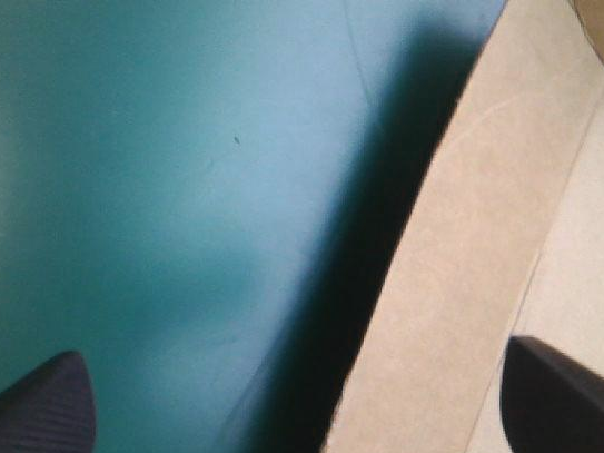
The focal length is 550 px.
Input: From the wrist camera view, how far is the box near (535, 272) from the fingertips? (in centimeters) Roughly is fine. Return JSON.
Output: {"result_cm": 19}
